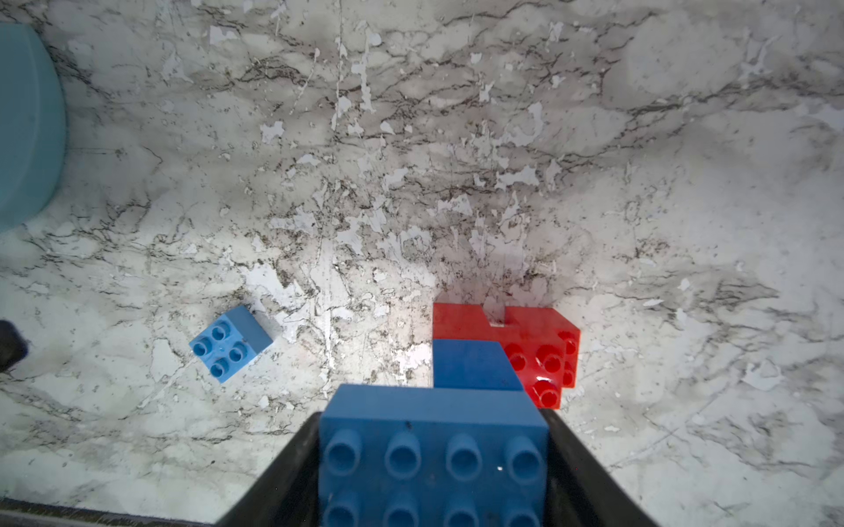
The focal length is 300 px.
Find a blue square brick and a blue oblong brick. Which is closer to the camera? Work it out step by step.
Blue square brick: pixel (471, 364), depth ≈ 11.1 cm
Blue oblong brick: pixel (433, 461), depth ≈ 6.9 cm
Depths: 6.9 < 11.1
Closer to the camera: blue oblong brick
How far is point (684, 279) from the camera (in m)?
0.185
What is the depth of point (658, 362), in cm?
19.4
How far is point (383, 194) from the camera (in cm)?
18.6
